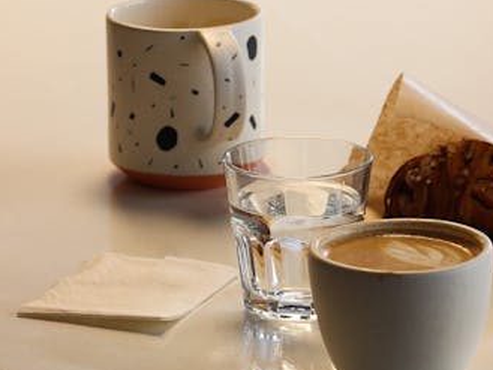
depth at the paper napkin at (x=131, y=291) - 4 feet.
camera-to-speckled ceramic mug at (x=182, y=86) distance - 5 feet.
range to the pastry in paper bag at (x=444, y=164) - 4 feet.
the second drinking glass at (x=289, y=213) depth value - 4 feet.
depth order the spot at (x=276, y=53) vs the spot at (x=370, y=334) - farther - The spot at (x=276, y=53).
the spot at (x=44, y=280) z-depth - 4 feet.
